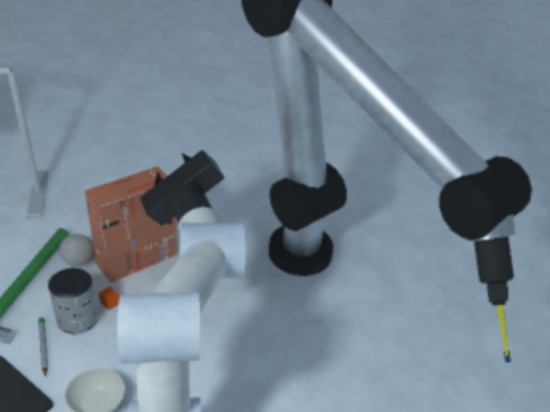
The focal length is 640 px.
Does the bowl at pixel 93,393 lie beyond 550 mm of the camera? Answer yes or no.
yes
Does the box at pixel 127,227 lie beyond 670 mm of the camera? Answer yes or no.
yes
Does the ball at pixel 77,249 lie beyond 1800 mm of the camera? Answer yes or no.
no
